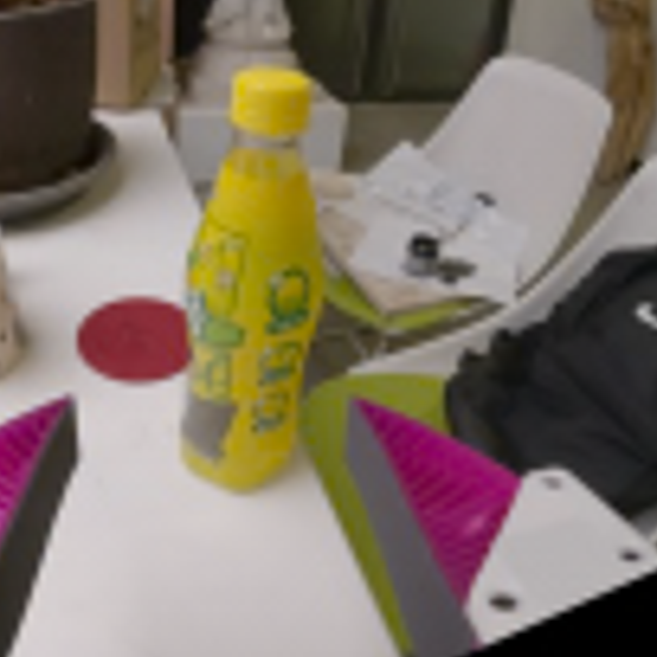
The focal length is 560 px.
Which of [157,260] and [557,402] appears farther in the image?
[557,402]

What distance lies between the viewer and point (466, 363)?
799mm

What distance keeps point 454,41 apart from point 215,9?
2.014m

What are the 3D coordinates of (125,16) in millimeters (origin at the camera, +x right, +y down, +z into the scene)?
(-270, -423, 648)

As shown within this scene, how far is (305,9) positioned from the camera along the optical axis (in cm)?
280.6

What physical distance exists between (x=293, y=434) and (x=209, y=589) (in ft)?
0.323

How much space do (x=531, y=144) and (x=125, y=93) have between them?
0.822 metres

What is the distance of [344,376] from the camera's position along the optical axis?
2.737 ft

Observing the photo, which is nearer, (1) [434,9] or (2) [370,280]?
(2) [370,280]

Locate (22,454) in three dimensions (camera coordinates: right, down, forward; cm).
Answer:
(-7.1, 3.4, 12.1)

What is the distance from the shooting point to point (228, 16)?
6.711ft

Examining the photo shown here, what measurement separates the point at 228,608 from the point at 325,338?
1.374 meters

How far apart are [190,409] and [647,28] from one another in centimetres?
321.2

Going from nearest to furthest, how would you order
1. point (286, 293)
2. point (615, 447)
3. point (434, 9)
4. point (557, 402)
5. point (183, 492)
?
point (286, 293), point (183, 492), point (615, 447), point (557, 402), point (434, 9)

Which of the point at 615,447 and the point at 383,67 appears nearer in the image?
the point at 615,447

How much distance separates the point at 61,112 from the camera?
469 mm

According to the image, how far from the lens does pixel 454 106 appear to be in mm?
3665

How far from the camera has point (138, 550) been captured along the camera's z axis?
0.901 ft

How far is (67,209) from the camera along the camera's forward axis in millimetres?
518

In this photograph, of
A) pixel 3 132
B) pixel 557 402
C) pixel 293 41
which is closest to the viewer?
pixel 3 132

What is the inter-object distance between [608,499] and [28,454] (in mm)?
645

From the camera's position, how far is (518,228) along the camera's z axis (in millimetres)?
1143

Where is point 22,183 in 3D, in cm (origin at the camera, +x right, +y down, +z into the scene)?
(-30.0, -13.5, 48.4)
